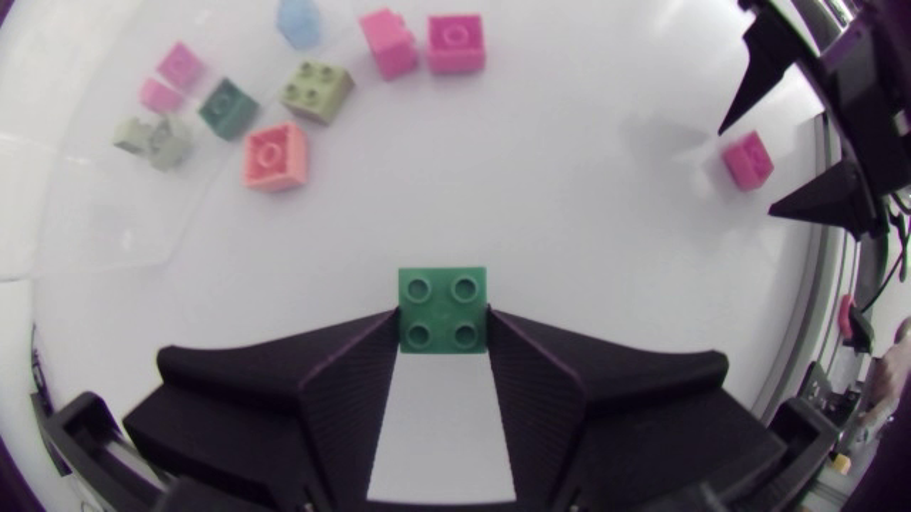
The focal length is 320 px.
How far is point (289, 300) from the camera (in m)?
0.164
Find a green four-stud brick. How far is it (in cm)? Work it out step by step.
Position in the image: (443, 309)
Opposite edges: (443, 268), (443, 353)
Apparent size = 353 - 268 = 85 px
Real size ~ 2.9 cm
Depth = focal length * real size / apparent size = 320 * 2.9 / 85 = 10.9 cm
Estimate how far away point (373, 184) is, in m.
0.168
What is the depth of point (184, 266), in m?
0.172
